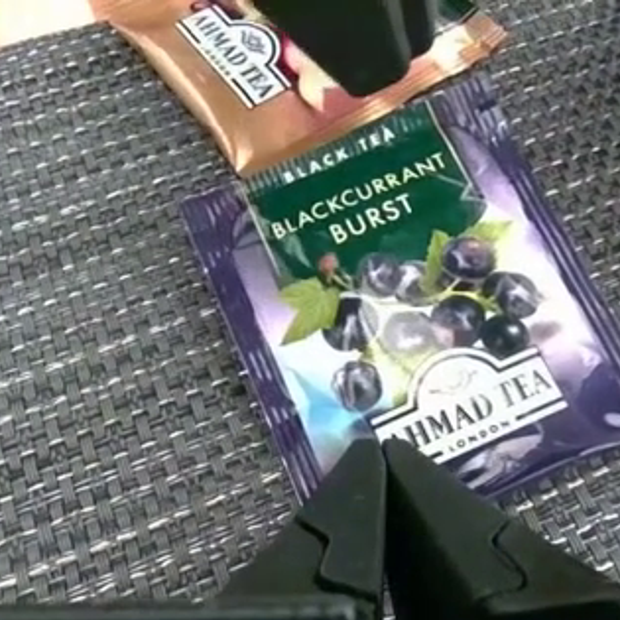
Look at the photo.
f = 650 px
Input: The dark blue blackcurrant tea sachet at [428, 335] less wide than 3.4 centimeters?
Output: no
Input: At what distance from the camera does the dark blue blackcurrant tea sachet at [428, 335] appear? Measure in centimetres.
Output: About 11.5 centimeters from the camera.
